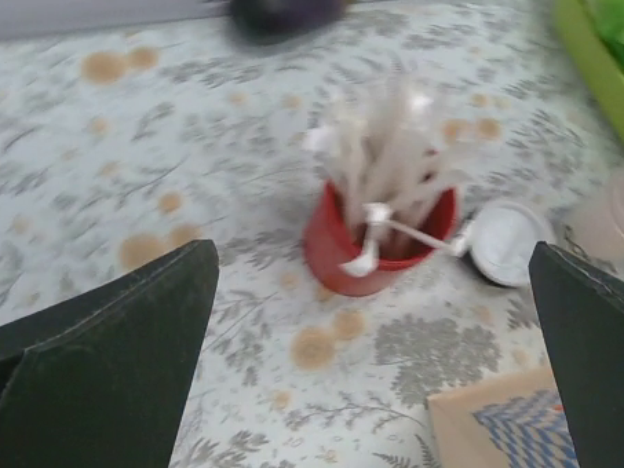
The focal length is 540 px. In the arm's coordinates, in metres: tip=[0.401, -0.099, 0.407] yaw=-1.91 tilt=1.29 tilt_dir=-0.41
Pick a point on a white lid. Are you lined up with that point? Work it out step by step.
White lid: pixel (507, 231)
Where the gripper would land if it went straight down: (269, 369)
Gap right in the image ≈ 0.231 m
Gap up in the image ≈ 0.141 m
Image right, in the arm's axes = (cos(yaw), sin(yaw)) = (cos(-1.91), sin(-1.91)) = (-0.333, -0.943)
Image up, in the arm's axes = (-sin(yaw), cos(yaw)) = (0.943, -0.333)
Move = gap right · image right + gap up · image up = 0.231 · (-0.333, -0.943) + 0.141 · (0.943, -0.333) = (0.056, -0.265) m
Goal = tip + move = (0.401, -0.099) + (0.056, -0.265) = (0.457, -0.364) m
Length of the move = √(0.056² + (-0.265)²) = 0.271 m
Lined up (within 0.02 m)? 0.271 ≥ 0.02, so no
